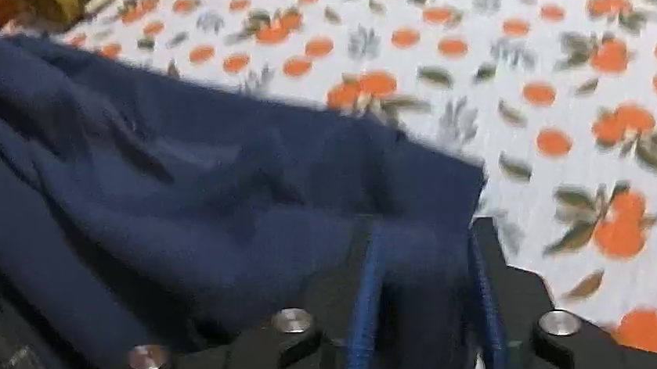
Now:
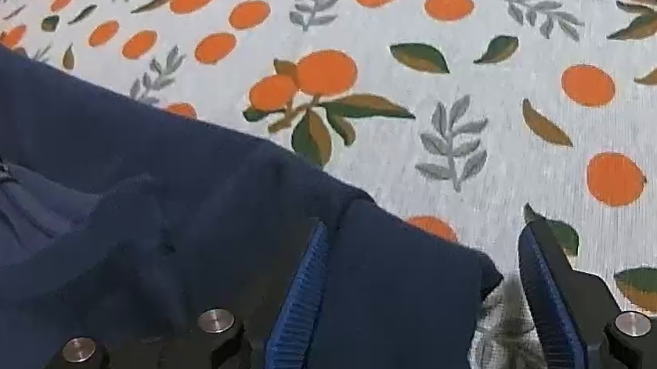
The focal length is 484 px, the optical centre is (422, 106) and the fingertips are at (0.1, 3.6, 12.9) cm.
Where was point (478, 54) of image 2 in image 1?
[472, 76]
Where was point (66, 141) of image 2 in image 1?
[197, 118]
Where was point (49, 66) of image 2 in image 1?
[156, 74]
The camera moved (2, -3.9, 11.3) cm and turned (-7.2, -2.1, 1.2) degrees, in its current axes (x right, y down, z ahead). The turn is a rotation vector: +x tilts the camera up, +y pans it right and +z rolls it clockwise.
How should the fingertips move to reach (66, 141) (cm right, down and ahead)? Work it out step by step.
In image 1: (197, 118)
Lens distortion: too large to triangulate
Depth by eye ~ 15.7 cm
Right of the camera ~ -14.5 cm
Down from the camera ~ 1.4 cm
Offset = (right, down, depth) - fingertips = (-14.5, 1.4, 15.7) - (0.1, 3.6, 12.9) = (-14.6, -2.2, 2.8) cm
Would closing now pinch that exact spot? no
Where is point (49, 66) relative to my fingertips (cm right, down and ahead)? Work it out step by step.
In image 1: (156, 74)
Lens distortion: too large to triangulate
Depth by eye ~ 19.2 cm
Right of the camera ~ -19.0 cm
Down from the camera ~ -2.1 cm
Offset = (right, down, depth) - fingertips = (-19.0, -2.1, 19.2) - (0.1, 3.6, 12.9) = (-19.1, -5.7, 6.3) cm
Would closing now pinch that exact spot? no
